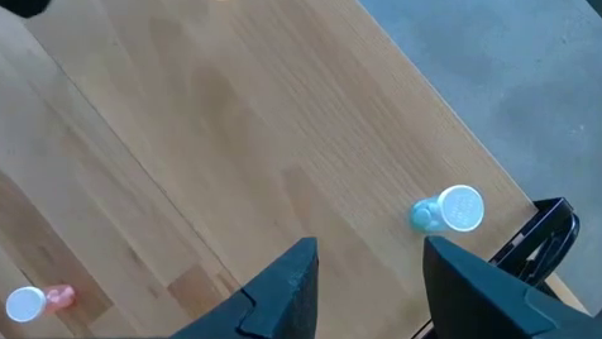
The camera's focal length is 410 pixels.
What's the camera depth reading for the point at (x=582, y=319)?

6.0 centimeters.

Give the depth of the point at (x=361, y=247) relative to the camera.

27.7 centimeters.

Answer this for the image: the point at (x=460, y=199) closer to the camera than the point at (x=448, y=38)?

Yep.

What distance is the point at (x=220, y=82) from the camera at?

29.4 centimeters.

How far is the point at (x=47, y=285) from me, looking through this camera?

40.3 centimeters.

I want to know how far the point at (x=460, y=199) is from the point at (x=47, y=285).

38.4 centimeters.

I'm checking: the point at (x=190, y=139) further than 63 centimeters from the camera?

Nope.

